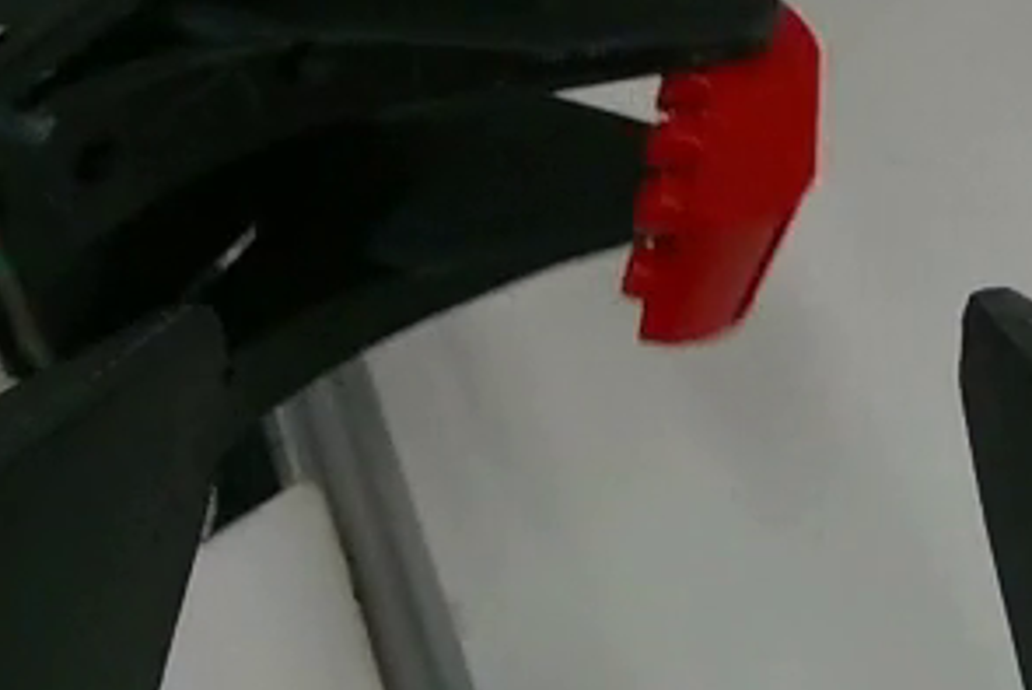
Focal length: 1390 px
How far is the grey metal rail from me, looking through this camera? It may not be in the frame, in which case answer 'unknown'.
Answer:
0.484 meters
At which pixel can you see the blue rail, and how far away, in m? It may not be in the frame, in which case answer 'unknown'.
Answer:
unknown
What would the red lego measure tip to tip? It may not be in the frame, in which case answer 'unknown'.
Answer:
0.048 meters
